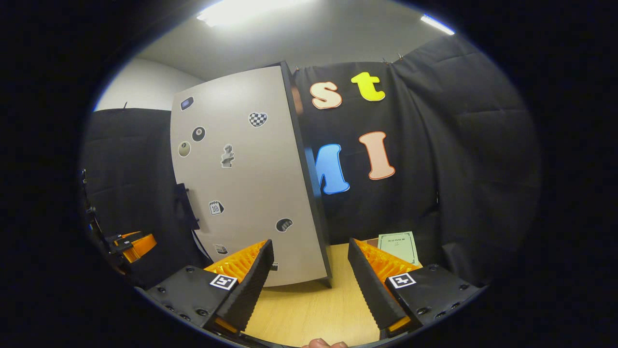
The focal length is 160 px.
Find the depth of the point at column 417, row 84.
[1] 0.349 m
[2] 0.617 m
[3] 1.088 m
2
Find the depth of the point at column 236, row 191.
[1] 0.758 m
[2] 1.587 m
[3] 0.362 m
3
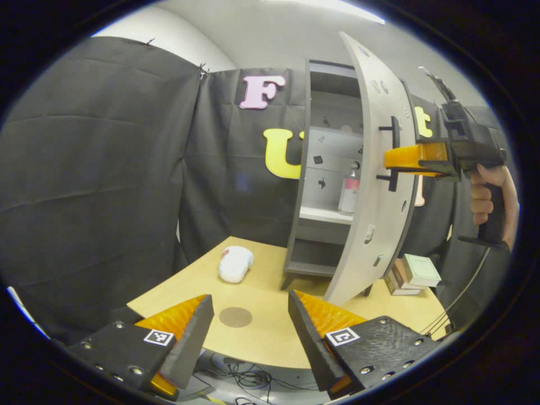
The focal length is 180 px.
Find the depth of the point at column 316, row 178.
[1] 0.091 m
[2] 0.190 m
[3] 0.395 m
[4] 0.820 m
4
Find the depth of the point at column 232, row 257.
[1] 0.671 m
[2] 1.460 m
1
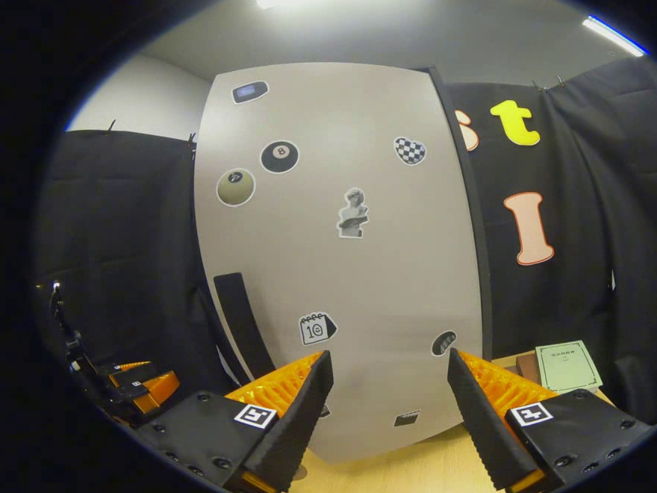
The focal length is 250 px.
Find the depth of the point at column 498, row 116.
[1] 0.688 m
[2] 1.151 m
[3] 1.925 m
[4] 0.411 m
1
Find the depth of the point at column 525, row 146.
[1] 0.649 m
[2] 0.413 m
1
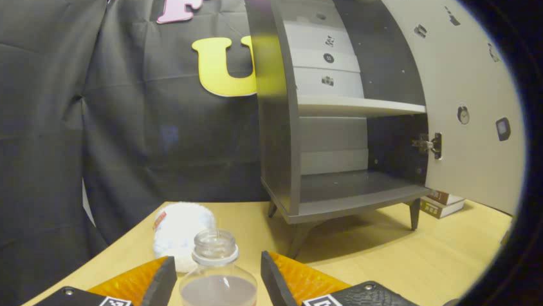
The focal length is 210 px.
Find the depth of the point at column 390, row 145.
[1] 0.563 m
[2] 1.220 m
1
Find the depth of the point at column 83, row 85.
[1] 0.555 m
[2] 0.789 m
[3] 1.122 m
1
